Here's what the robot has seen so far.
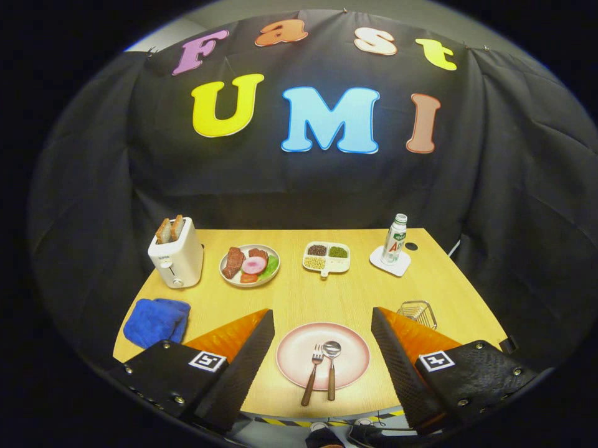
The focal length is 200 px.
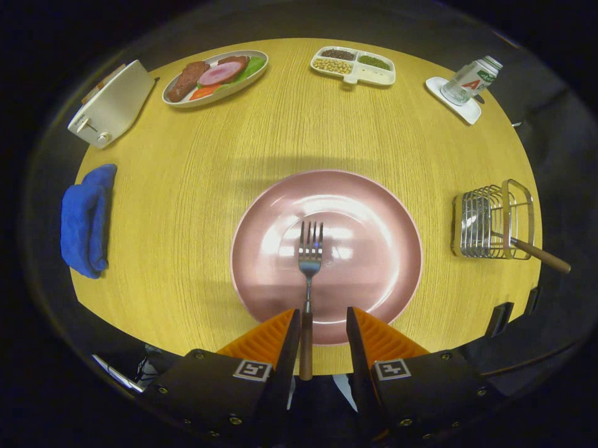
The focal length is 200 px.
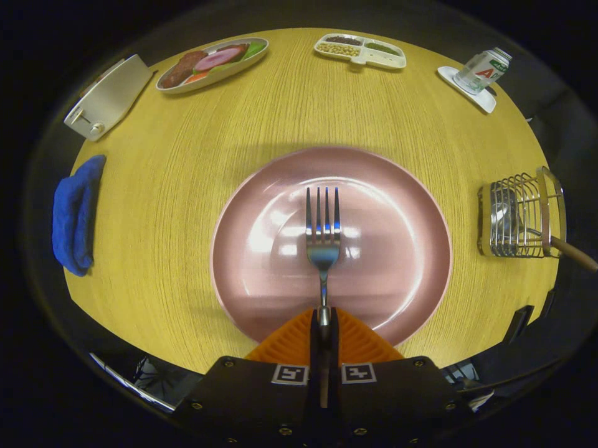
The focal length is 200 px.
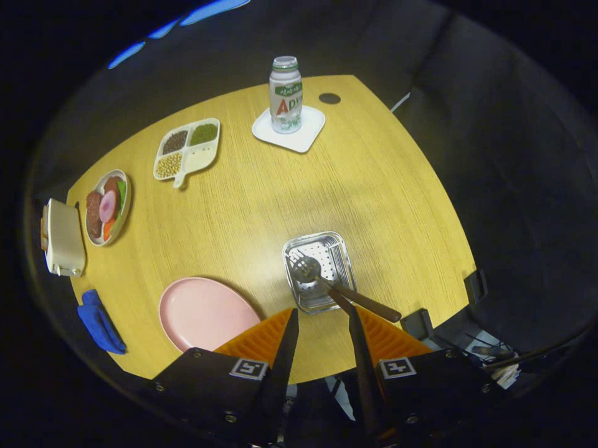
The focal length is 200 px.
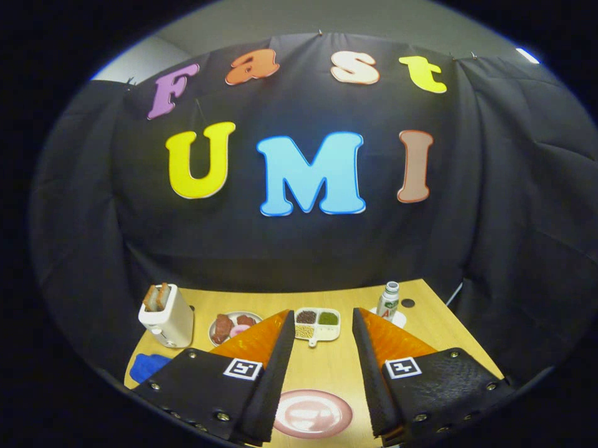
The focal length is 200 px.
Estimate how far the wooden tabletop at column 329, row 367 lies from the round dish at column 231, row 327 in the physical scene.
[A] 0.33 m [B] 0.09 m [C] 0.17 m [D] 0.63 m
A
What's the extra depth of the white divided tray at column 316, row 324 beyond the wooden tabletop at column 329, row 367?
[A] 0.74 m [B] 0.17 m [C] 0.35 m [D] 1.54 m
B
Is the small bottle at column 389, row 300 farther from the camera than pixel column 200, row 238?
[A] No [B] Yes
A
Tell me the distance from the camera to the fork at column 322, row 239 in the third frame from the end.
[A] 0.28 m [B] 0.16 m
B
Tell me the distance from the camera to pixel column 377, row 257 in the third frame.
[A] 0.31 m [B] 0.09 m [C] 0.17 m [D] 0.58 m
C
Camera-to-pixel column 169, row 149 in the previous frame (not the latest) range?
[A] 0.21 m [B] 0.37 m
B
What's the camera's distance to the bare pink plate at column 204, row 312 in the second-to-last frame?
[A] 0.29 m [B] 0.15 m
A
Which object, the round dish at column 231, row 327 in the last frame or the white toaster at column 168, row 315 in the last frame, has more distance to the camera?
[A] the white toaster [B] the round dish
B
